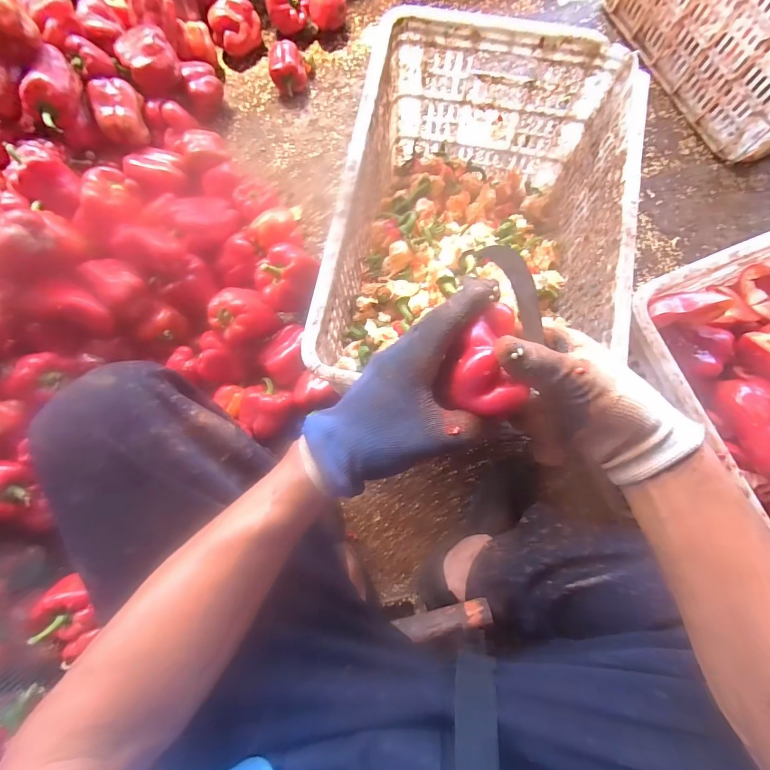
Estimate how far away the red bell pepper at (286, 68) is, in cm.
84.1
